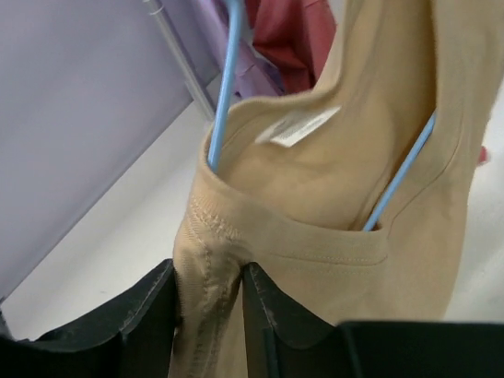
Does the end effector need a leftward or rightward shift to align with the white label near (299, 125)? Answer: Right
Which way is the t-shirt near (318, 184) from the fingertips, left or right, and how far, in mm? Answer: Right 50 millimetres
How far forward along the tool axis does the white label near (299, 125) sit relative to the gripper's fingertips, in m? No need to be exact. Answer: About 0.06 metres
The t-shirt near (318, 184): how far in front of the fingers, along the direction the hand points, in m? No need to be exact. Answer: About 0.04 metres
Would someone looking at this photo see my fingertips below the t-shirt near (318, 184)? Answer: Yes
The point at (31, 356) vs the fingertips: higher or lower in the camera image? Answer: Lower
